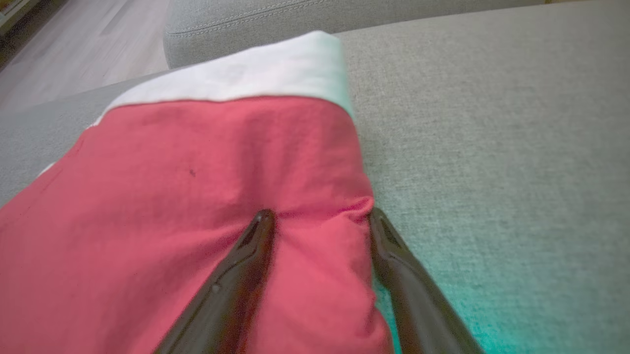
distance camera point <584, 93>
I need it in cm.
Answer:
~11.3 cm
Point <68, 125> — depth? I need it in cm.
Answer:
~19.3 cm
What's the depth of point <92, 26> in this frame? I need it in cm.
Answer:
~134.0 cm
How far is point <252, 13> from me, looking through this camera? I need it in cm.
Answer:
~30.9 cm
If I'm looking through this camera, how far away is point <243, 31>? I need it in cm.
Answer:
~31.9 cm
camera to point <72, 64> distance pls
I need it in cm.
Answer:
~116.3 cm
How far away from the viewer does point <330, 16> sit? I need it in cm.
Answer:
~30.3 cm
